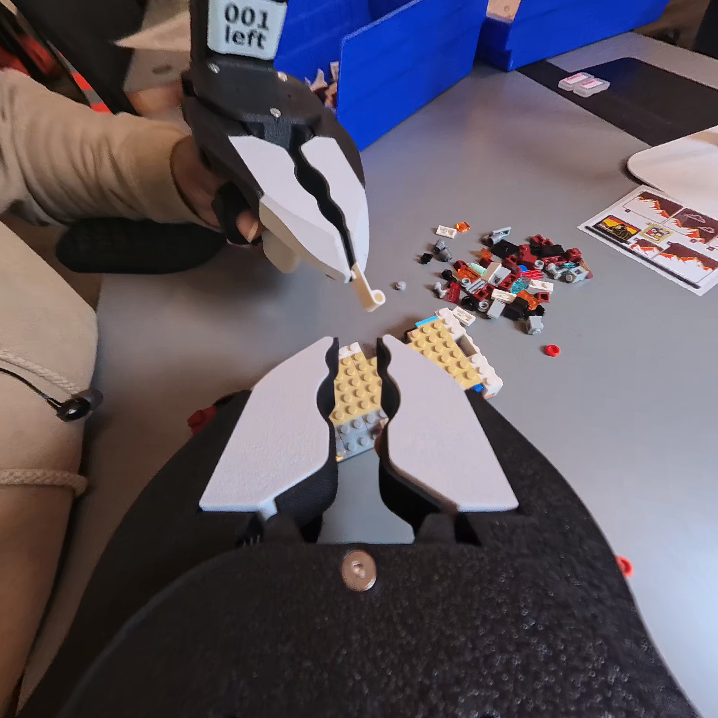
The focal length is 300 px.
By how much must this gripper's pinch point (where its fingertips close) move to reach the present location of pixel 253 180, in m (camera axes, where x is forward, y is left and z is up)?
(0.003, 0.051, 0.079)

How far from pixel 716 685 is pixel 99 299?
45.5 cm

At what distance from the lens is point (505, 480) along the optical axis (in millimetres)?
68

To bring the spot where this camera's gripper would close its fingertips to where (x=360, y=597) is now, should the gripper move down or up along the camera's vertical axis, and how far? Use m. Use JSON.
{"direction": "down", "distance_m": 0.045}

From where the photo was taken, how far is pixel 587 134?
1.065 feet

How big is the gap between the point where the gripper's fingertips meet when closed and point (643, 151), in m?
0.37

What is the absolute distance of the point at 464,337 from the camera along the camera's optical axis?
19.5 cm

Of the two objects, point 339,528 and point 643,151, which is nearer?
point 339,528

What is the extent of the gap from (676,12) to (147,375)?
110.96 inches

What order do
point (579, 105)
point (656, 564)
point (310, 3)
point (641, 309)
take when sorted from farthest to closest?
point (310, 3)
point (579, 105)
point (641, 309)
point (656, 564)

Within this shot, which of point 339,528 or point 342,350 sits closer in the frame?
point 339,528

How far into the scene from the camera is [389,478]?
0.236 ft

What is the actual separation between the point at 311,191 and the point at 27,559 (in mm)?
239

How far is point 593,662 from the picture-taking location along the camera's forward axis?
0.04 metres

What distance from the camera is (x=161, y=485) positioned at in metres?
0.07

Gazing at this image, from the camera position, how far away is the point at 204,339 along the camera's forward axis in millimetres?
241

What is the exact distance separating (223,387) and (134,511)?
0.535ft

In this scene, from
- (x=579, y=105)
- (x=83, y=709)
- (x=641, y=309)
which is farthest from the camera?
(x=579, y=105)

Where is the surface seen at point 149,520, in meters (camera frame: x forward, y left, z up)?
(0.060, 0.042, -0.032)

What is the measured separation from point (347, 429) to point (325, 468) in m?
0.10

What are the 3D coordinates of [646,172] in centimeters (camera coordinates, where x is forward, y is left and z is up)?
(27.7, -26.5, 17.2)

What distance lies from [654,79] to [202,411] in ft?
2.03

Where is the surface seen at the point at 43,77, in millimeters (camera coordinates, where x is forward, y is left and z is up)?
(3157, 3302, 2945)

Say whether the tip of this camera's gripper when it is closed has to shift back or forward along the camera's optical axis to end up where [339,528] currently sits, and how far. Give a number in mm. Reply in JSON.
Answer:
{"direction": "forward", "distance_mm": 19}

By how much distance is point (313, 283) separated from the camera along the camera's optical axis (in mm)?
260

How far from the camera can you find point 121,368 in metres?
0.23
